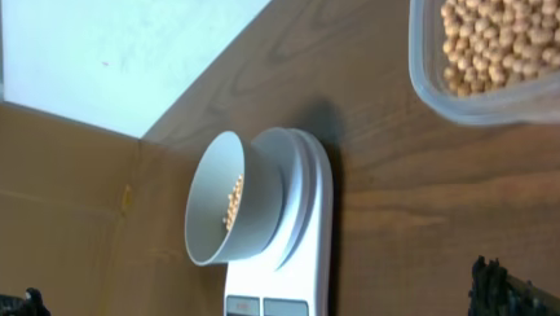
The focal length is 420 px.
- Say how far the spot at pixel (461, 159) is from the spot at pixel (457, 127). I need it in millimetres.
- 23mm
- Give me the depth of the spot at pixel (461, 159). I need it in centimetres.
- 27.1cm
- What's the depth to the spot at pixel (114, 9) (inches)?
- 25.6in
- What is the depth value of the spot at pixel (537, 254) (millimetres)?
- 218mm
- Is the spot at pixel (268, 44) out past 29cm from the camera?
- yes
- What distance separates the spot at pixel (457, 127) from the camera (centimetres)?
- 28.0cm
